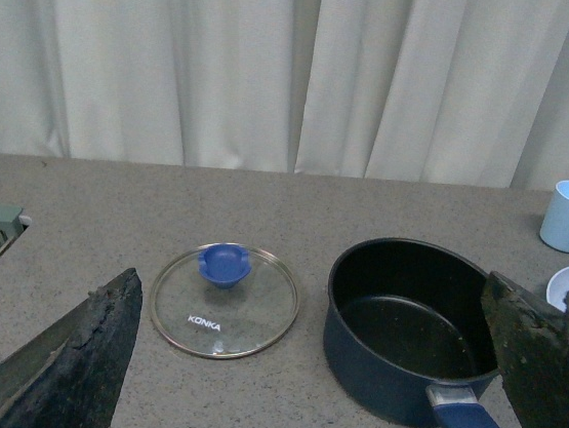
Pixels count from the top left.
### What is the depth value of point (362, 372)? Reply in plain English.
The depth is 34.7 cm.

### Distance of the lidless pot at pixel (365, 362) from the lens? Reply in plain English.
Somewhere near 33.8 cm.

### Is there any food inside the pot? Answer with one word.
No

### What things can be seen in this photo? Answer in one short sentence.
A dark pot, a glass lid with a blue knob, a light blue cup, part of a white round item, a greenish-grey object at the left edge, a grey surface, a pale curtain and two dark gripper fingers are in view.

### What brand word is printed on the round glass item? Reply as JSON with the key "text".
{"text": "KONKA"}

